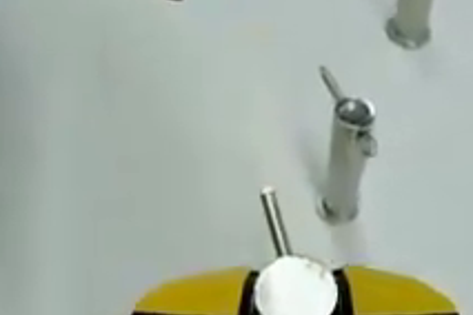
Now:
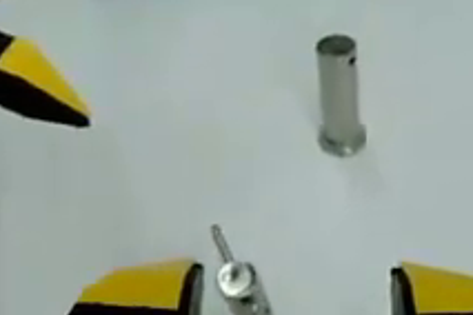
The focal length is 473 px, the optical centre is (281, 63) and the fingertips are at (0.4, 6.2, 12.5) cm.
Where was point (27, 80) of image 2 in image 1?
out of view
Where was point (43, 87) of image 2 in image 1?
out of view
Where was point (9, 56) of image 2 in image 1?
out of view
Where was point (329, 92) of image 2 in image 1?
out of view
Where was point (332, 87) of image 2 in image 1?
out of view
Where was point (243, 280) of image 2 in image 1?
[356, 113]
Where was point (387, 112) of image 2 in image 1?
[448, 17]
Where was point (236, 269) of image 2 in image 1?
[348, 104]
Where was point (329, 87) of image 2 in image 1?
out of view
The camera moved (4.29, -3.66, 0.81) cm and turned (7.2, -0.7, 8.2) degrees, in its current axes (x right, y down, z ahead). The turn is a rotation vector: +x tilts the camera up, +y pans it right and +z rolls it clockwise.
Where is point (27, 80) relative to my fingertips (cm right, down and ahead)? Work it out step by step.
Same point in image 1: out of view, so can't triangulate
Depth by eye ≈ 17.2 cm
Right of the camera ≈ -10.3 cm
Down from the camera ≈ 0.7 cm
From the fingertips = (right, down, depth) - fingertips = (-10.3, 0.7, 17.2) - (0.4, 6.2, 12.5) = (-10.7, -5.5, 4.7) cm
Between the fingers? no
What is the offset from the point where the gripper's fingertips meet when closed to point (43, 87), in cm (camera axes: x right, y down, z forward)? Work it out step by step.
Same point in image 1: out of view, so can't triangulate
Depth by eye ≈ 17.3 cm
Right of the camera ≈ -9.6 cm
Down from the camera ≈ 1.0 cm
From the fingertips = (right, down, depth) - fingertips = (-9.6, 1.0, 17.3) - (0.4, 6.2, 12.5) = (-10.0, -5.2, 4.8) cm
Between the fingers? no
